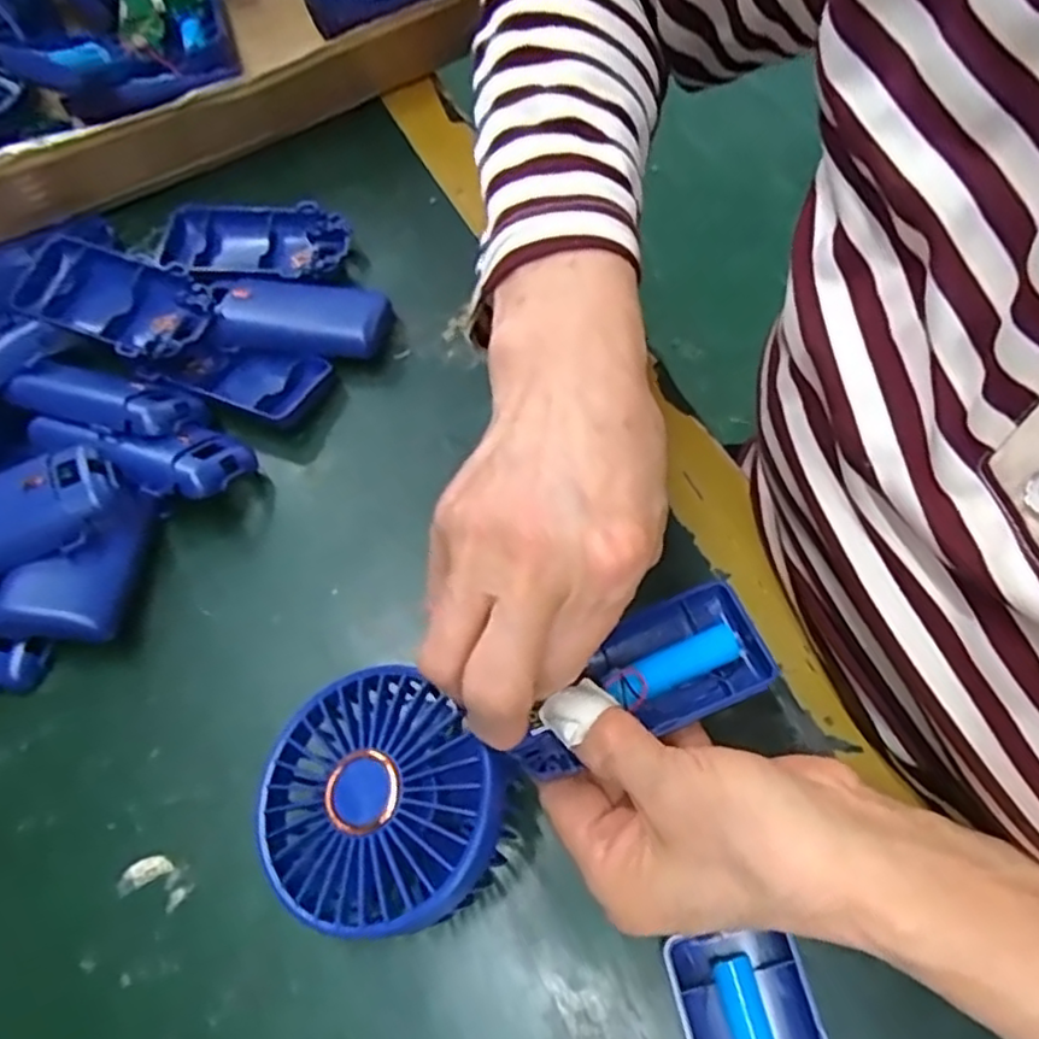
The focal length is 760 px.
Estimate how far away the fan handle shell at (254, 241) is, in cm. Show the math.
Edges: (159, 240), (352, 240)
Real span ≈ 10.2 cm
Span in pixels = 352 - 159 = 193 px
Depth = focal length * real span / span in pixels = 760 * 10.2 / 193 = 40.2 cm
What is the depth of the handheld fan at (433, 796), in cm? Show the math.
Edges: (281, 901), (723, 581)
Real span ≈ 18.6 cm
Span in pixels = sqrt((723 - 281)^2 + (901 - 581)^2) = 546 px
Depth = focal length * real span / span in pixels = 760 * 18.6 / 546 = 25.9 cm
